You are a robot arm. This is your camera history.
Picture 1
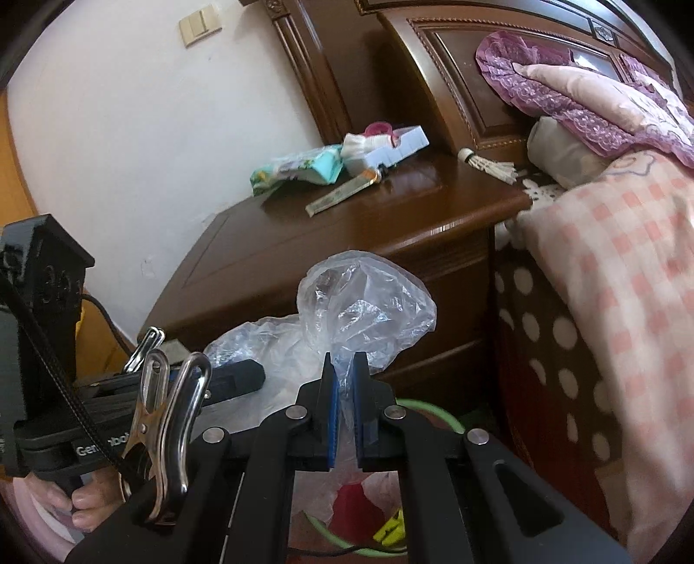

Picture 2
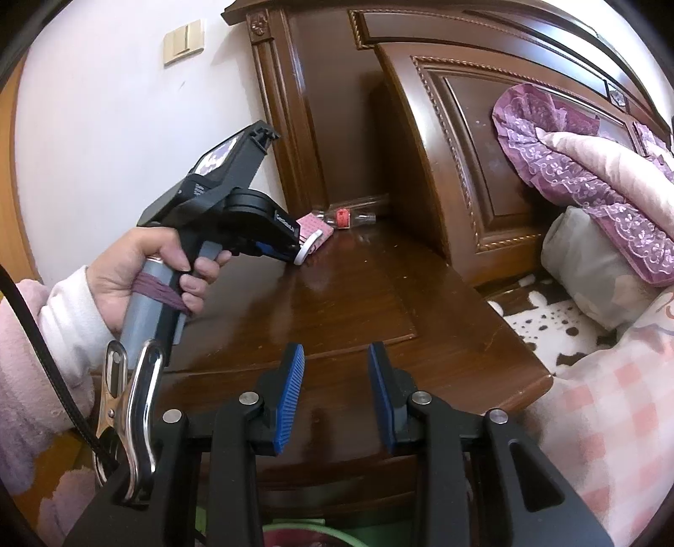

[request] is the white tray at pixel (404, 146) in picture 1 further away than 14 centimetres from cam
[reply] Yes
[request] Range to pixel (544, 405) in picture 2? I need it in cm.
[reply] Around 10.7 centimetres
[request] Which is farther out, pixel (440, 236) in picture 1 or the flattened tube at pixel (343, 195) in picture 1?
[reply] The flattened tube at pixel (343, 195) in picture 1
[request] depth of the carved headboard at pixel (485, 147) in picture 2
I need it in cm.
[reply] Around 24.3 centimetres
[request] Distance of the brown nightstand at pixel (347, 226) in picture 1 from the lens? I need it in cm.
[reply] Around 25.3 centimetres
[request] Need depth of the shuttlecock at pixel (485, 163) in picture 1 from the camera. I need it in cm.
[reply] Around 28.9 centimetres
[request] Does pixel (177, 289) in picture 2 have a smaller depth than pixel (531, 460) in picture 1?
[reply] Yes
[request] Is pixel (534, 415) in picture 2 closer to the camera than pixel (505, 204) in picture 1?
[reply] Yes
